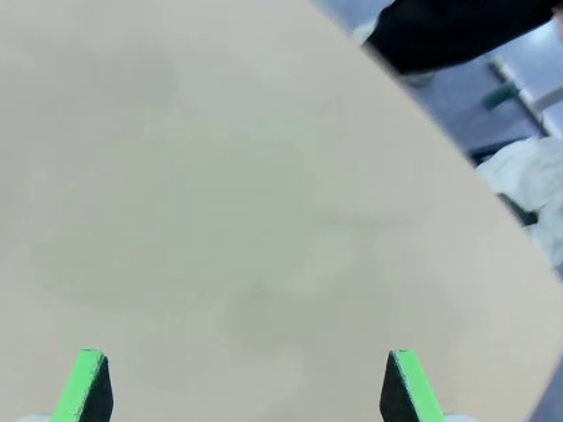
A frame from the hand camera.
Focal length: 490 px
depth from camera for the spot at [111, 179]
(in inches) Tell me briefly.
It's roughly 14.8 inches from the lens.
depth from camera for the spot at [132, 405]
(in inches) Tell me briefly.
It's roughly 13.7 inches from the lens.
depth from camera for the spot at [38, 26]
(in inches) Tell me briefly.
It's roughly 14.9 inches from the lens.
depth from camera for the spot at [438, 166]
(in inches) Tell me briefly.
It's roughly 18.9 inches from the lens.
depth from camera for the spot at [72, 250]
(in inches) Tell me briefly.
It's roughly 14.0 inches from the lens.
